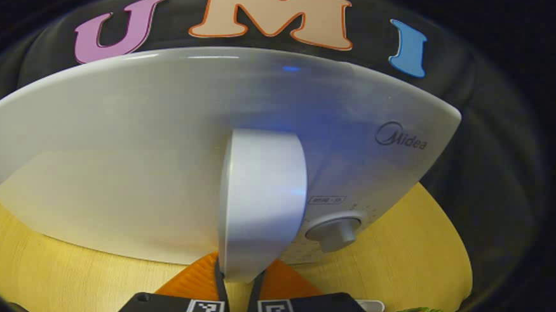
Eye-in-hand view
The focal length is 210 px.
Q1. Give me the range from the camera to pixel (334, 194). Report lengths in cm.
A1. 10.1 cm

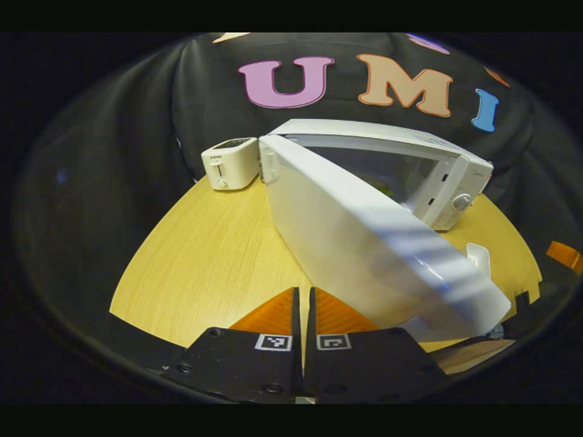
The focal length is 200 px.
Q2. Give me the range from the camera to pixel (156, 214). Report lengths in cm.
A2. 64.6 cm

